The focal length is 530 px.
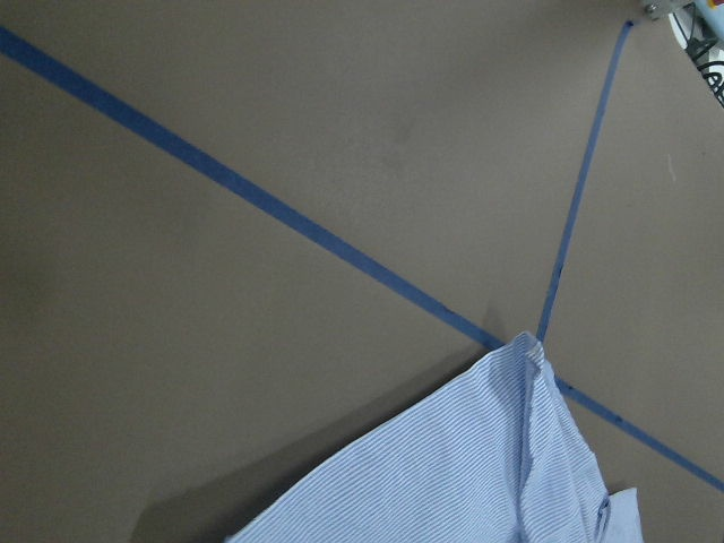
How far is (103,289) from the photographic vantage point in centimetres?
22.7

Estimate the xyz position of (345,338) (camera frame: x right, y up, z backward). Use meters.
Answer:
(-0.010, -0.036, -0.294)

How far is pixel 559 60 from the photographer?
16.54 inches

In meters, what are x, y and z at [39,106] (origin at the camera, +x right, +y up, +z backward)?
(-0.133, 0.069, -0.216)

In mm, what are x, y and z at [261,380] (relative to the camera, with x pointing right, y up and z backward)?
(-51, -54, -267)

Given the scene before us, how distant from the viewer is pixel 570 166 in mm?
423

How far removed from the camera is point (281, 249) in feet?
0.90

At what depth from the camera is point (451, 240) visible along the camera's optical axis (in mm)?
341

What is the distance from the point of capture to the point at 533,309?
1.268 ft

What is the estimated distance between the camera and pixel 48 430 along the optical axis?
0.21m

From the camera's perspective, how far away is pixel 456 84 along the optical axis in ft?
1.17

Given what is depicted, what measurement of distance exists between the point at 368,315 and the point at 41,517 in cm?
17.8

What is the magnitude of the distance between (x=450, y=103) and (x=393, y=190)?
0.267 ft

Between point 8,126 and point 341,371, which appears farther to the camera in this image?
point 341,371

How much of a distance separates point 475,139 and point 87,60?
0.785 ft

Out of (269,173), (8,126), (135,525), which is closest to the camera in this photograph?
(8,126)

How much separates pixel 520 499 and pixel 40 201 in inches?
12.99

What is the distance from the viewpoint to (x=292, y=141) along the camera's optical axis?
0.28 m

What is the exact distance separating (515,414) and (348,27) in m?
0.26

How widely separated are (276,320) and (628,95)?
0.41 metres

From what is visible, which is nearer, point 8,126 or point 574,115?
point 8,126

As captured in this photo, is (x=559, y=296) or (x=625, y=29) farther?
(x=625, y=29)

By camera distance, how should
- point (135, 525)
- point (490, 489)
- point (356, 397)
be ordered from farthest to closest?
point (490, 489) → point (356, 397) → point (135, 525)
